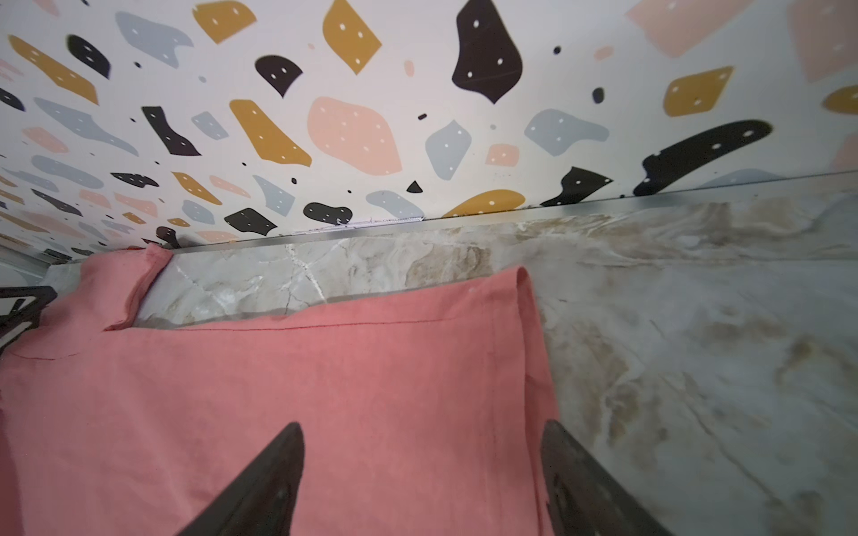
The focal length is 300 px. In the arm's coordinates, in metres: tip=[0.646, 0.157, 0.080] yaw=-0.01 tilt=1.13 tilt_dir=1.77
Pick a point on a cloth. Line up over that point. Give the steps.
Cloth: pixel (412, 384)
Going straight down, the gripper lands at: (466, 453)
Offset right in the image ≈ -0.026 m
Offset up in the image ≈ 0.031 m
Image right, in the arm's axes = (cos(yaw), sin(yaw)) = (cos(-0.01), sin(-0.01)) = (1.000, -0.010)
Image up, in the arm's axes = (-sin(yaw), cos(yaw)) = (0.010, 1.000)
Move = offset right * image right + offset up * image up = -0.026 * (1.000, -0.010) + 0.031 * (0.010, 1.000) = (-0.026, 0.031) m
Target = tip + move = (0.646, 0.157) + (-0.026, 0.031) = (0.620, 0.188) m
Length of the move = sqrt((-0.026)^2 + 0.031^2) = 0.040 m
Lined up before moving (within 0.02 m)? 0.040 >= 0.02, so no
